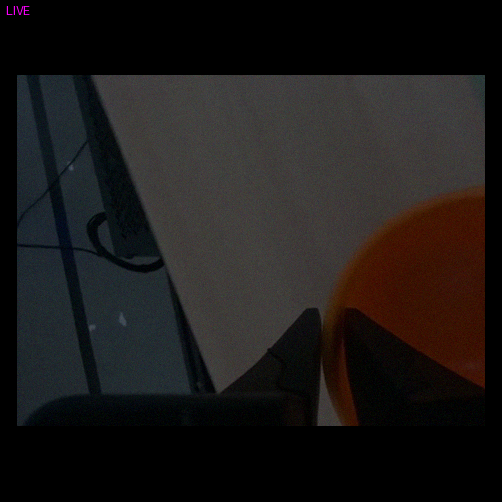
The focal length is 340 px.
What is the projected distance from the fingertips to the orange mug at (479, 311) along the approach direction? 3.4 cm
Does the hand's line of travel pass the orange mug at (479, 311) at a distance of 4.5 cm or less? no
